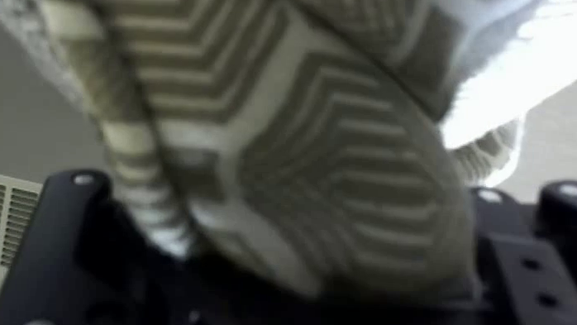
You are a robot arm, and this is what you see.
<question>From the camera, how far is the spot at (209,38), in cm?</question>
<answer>about 7.7 cm</answer>
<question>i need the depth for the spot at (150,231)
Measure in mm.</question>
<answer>about 89 mm</answer>
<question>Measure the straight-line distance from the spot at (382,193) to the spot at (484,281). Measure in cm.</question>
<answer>about 2.6 cm</answer>
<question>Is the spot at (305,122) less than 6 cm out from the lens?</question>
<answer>no</answer>
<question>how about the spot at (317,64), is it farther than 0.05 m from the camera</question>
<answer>yes</answer>
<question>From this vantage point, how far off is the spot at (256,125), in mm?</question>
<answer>about 81 mm</answer>
